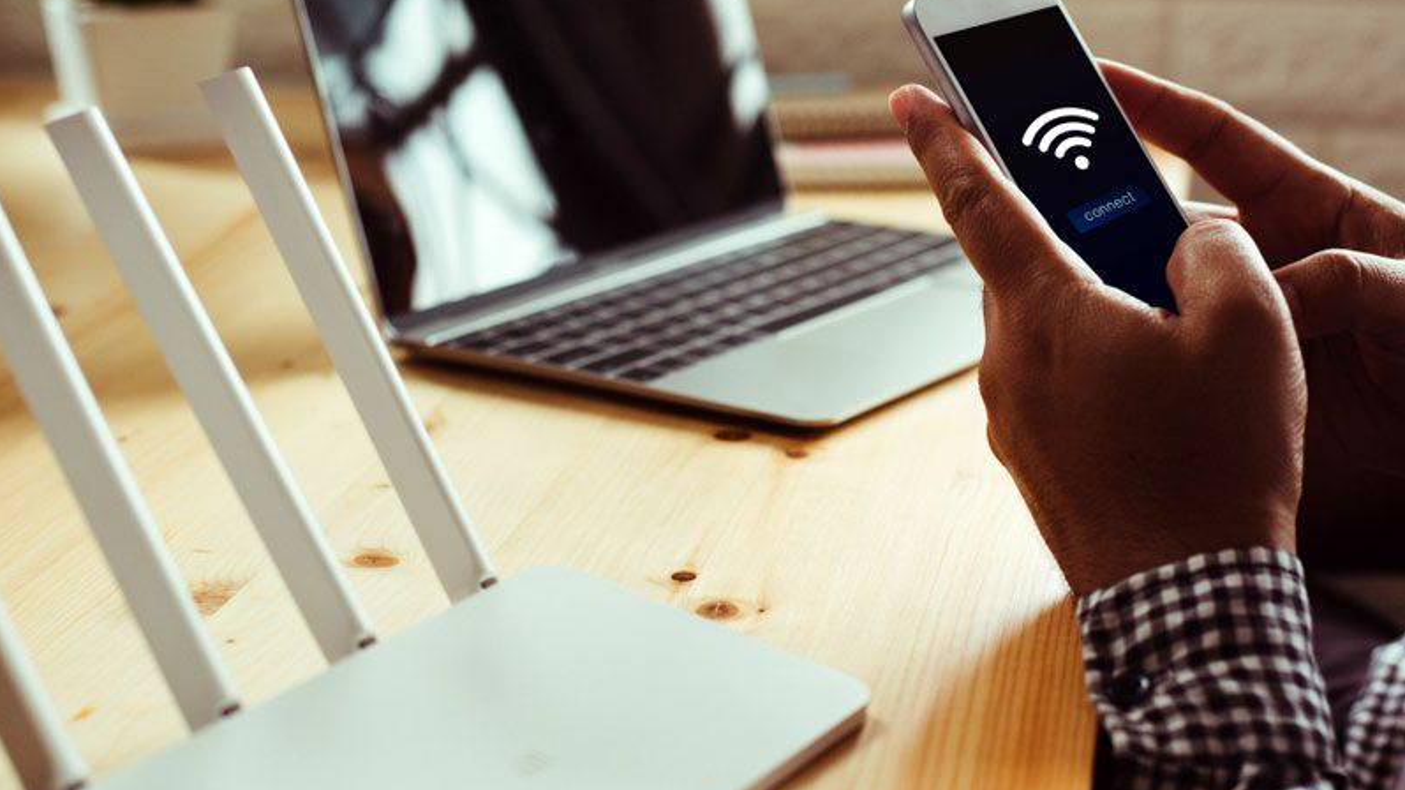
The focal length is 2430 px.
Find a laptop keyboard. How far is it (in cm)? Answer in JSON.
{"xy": [716, 304], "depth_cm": 102.3}
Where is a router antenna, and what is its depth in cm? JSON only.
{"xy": [210, 383], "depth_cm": 70.5}
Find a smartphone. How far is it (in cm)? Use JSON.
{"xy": [1051, 124], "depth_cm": 82.6}
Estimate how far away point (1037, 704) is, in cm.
71.3
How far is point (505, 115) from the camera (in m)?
1.050
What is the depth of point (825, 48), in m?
1.494
